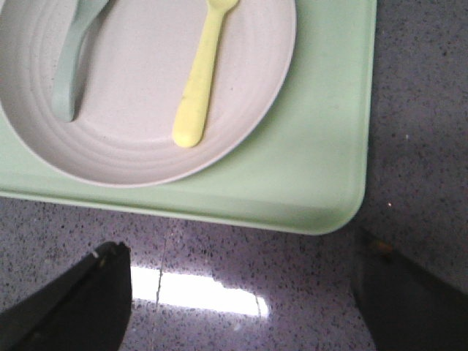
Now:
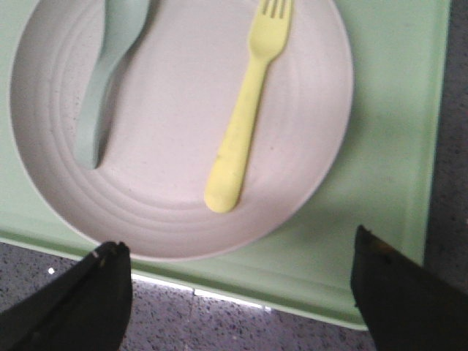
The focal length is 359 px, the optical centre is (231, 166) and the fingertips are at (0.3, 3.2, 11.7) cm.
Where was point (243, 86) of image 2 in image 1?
[203, 35]
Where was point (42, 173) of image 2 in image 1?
[25, 127]
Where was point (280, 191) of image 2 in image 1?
[239, 122]
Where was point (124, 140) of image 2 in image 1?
[98, 94]
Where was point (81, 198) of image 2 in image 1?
[61, 147]
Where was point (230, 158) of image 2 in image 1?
[194, 97]
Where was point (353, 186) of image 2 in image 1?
[302, 114]
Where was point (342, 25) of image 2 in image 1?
out of view
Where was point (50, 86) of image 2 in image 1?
[29, 51]
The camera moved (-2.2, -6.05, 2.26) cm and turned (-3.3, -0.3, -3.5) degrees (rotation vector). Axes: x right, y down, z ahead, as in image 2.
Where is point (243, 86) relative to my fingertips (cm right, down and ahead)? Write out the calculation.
Match in image 1: (203, 35)
Lens distortion: small
With the camera's turn undone = (203, 35) rotated by (3.3, 0.3, 3.5) degrees = (213, 10)
Parallax in y = 10 - 86 = -76 px
Pixels from centre = 10 - 166 = -156 px
Depth = (focal length * move down - pixels from centre * move ahead) / parallax = (359 * (-6.05) - (-156) * 2.26) / (-76) = (-2171.95 - (-352.56)) / (-76) = -1819.39 / (-76) = 23.9 cm
Right of the camera = (x - centre x) * depth / focal length = (243 - 231) * 23.9 / 359 = 0.8 cm
Down from the camera = (y - centre y) * depth / focal length = (86 - 166) * 23.9 / 359 = -5.3 cm
Offset = (right, down, depth) - fingertips = (0.8, -5.3, 23.9) - (0.3, 3.2, 11.7) = (0.5, -8.5, 12.2) cm
Between the fingers? no
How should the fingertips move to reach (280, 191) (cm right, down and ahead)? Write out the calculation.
Match in image 1: (239, 122)
Lens distortion: small
With the camera's turn undone = (239, 122) rotated by (3.3, 0.3, 3.5) degrees = (244, 101)
Parallax in y = 101 - 191 = -90 px
Pixels from centre = 101 - 166 = -65 px
Depth = (focal length * move down - pixels from centre * move ahead) / parallax = (359 * (-6.05) - (-65) * 2.26) / (-90) = (-2171.95 - (-146.9)) / (-90) = -2025.05 / (-90) = 22.5 cm
Right of the camera = (x - centre x) * depth / focal length = (280 - 231) * 22.5 / 359 = 3.1 cm
Down from the camera = (y - centre y) * depth / focal length = (191 - 166) * 22.5 / 359 = 1.6 cm
Offset = (right, down, depth) - fingertips = (3.1, 1.6, 22.5) - (0.3, 3.2, 11.7) = (2.8, -1.6, 10.8) cm
Between the fingers? no
